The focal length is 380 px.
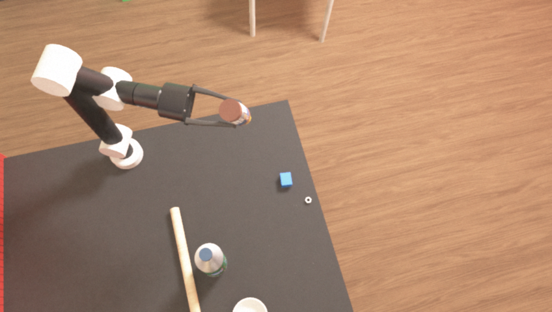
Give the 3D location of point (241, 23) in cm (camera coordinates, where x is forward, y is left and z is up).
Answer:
(213.2, 19.1, 74.3)

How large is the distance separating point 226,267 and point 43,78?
63.5 cm

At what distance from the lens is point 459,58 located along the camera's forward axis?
6.902 feet

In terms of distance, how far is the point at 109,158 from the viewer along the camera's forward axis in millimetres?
1156

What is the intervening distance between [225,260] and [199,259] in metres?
0.126

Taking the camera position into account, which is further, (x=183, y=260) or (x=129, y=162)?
(x=129, y=162)

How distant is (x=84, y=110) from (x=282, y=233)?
0.603 metres

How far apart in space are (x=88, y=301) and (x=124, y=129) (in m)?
0.467

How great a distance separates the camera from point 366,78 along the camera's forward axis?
2.029 metres

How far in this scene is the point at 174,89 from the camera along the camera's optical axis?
0.827 meters

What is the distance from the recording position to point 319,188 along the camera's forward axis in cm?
178.8

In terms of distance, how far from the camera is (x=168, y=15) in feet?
6.982

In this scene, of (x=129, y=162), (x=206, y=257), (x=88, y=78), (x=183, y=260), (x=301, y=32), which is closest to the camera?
(x=88, y=78)

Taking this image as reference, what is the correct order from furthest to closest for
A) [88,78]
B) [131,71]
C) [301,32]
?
[301,32] → [131,71] → [88,78]

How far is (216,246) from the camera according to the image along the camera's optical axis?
92.8cm

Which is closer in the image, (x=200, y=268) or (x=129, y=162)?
(x=200, y=268)

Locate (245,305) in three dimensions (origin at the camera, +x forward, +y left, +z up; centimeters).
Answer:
(101.0, 8.0, -39.5)

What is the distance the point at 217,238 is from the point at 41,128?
1280 millimetres

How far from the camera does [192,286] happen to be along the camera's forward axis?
39.65 inches

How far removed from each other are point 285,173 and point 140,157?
1.432 ft

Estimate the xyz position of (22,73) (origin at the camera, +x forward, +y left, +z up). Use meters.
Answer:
(1.950, 1.295, 0.421)

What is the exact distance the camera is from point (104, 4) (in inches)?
84.24

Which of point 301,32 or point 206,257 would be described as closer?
point 206,257
